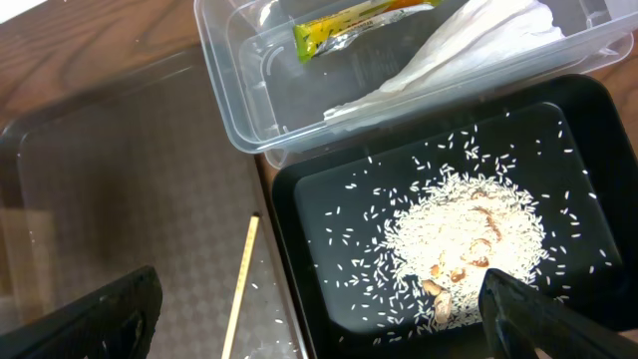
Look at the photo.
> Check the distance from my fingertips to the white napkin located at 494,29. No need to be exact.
It's 285 millimeters.
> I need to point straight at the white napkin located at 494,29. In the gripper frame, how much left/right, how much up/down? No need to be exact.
The sideways and vertical offset from the gripper's axis to the white napkin located at 494,29 is 151 millimeters to the right and 73 millimeters up.
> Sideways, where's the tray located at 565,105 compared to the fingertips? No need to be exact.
For the tray located at 565,105: 210 millimeters to the right.
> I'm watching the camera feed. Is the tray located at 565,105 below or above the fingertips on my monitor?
The tray located at 565,105 appears above the fingertips in the picture.
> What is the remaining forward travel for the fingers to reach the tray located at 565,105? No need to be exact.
Estimated 202 millimeters.
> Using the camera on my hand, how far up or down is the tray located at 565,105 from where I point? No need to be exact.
It's 15 millimeters up.
